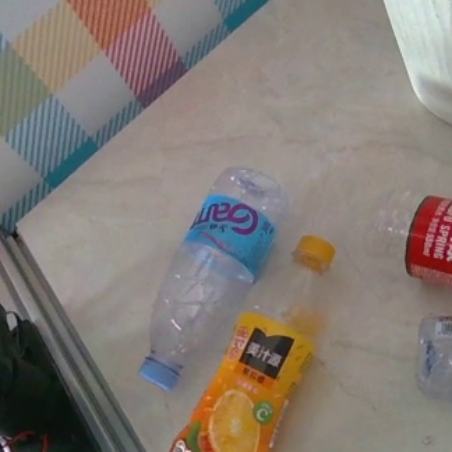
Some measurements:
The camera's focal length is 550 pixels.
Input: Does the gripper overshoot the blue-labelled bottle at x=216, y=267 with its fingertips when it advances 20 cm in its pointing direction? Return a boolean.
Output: False
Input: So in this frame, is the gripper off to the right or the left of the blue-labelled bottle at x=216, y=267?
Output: Left
